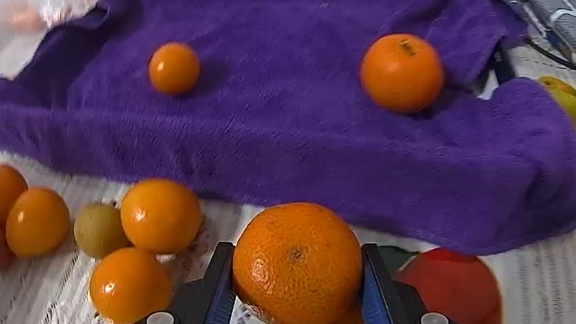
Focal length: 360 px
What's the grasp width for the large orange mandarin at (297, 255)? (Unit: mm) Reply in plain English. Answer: The physical width of the large orange mandarin at (297, 255) comes out to 39 millimetres.
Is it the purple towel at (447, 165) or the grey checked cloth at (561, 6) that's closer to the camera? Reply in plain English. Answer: Between the purple towel at (447, 165) and the grey checked cloth at (561, 6), the one more in the foreground is the purple towel.
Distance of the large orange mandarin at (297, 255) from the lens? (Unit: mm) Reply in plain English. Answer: Relative to the camera, the large orange mandarin at (297, 255) sits at a depth of 98 millimetres.
